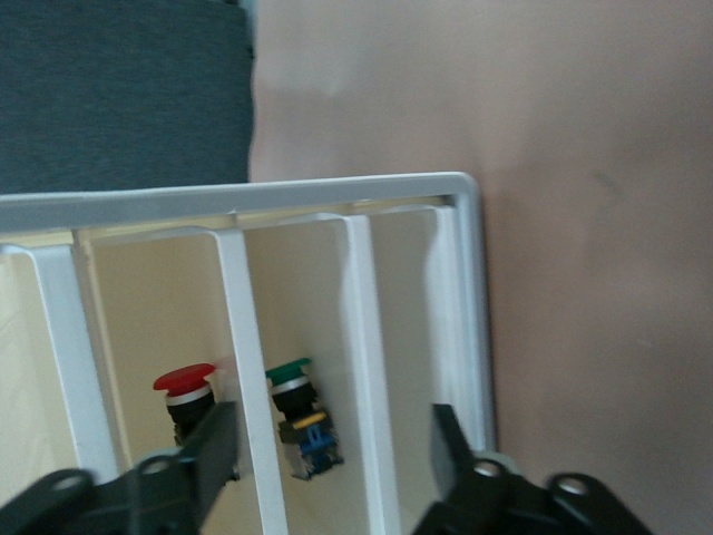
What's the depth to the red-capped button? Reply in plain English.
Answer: About 0.290 meters.
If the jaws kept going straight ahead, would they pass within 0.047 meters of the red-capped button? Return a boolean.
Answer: False
